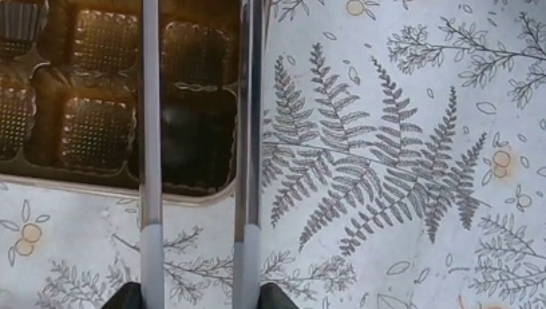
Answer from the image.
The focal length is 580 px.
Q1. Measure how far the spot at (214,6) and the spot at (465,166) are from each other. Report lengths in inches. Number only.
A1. 5.8

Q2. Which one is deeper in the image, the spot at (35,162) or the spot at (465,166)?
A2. spot at (465,166)

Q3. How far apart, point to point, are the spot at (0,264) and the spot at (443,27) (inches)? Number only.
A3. 9.9

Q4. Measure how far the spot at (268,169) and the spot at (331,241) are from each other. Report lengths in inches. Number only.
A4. 1.9

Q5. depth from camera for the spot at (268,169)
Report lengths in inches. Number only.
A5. 11.5

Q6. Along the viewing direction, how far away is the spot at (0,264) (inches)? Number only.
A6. 10.5

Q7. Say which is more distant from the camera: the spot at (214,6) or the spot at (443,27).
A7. spot at (443,27)

